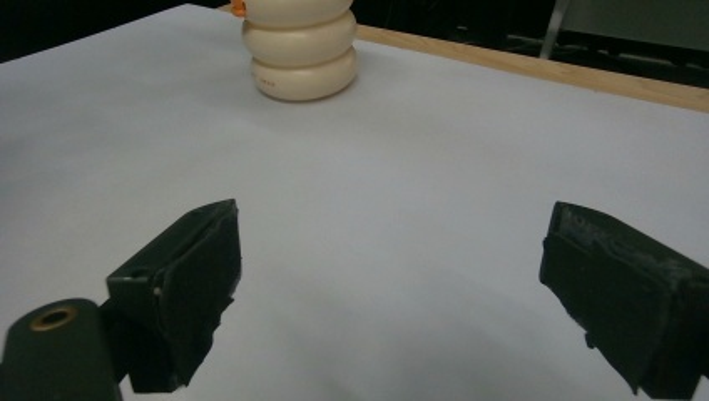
What's the distance between the spot at pixel <388, 346> and the holder at <301, 50>? No need to be exact.
=> about 9in
What's the distance between the spot at pixel <303, 109> and the spot at pixel <601, 34>? No need to be exact.
=> about 61in
What's the distance between the spot at pixel <428, 177> and the spot at pixel <437, 97>? No need to be exact.
=> about 4in
What's the distance between the spot at pixel <328, 365> and the spot at pixel <433, 279>? No need to be exact.
=> about 3in
Which has the larger distance to the camera, the spot at pixel <437, 97> or the spot at pixel <328, 365>?
=> the spot at pixel <437, 97>
